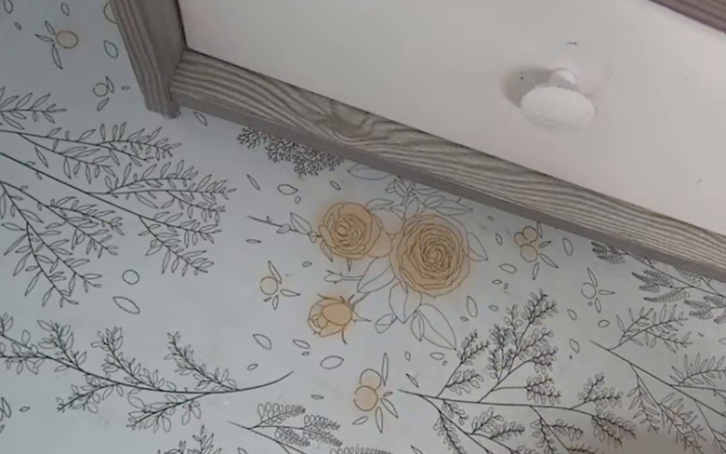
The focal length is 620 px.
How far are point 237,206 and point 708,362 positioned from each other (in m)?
0.249

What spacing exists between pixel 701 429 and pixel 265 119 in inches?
10.02

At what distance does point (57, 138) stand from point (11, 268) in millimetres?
55

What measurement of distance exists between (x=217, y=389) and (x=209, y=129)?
11.0 centimetres

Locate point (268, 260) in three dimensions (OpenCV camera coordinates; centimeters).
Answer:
(-3.9, 1.5, 29.2)

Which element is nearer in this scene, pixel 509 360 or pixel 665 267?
pixel 509 360

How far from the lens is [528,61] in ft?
0.747

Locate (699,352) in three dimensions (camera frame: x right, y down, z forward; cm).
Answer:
(18.0, 6.2, 30.5)

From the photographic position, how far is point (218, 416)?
0.886 ft

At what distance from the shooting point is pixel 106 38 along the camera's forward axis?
313 millimetres

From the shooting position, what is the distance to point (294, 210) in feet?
0.985

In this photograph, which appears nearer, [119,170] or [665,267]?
[119,170]

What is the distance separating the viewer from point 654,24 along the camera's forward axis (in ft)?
0.631

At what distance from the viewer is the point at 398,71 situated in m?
0.258

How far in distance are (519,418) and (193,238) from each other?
0.165 metres

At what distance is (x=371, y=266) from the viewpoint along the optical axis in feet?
0.975

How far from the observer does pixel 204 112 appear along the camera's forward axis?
0.974 ft

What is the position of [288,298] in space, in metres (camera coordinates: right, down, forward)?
(-0.030, 0.031, 0.288)

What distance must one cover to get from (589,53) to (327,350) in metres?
0.159

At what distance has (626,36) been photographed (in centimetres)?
20.1
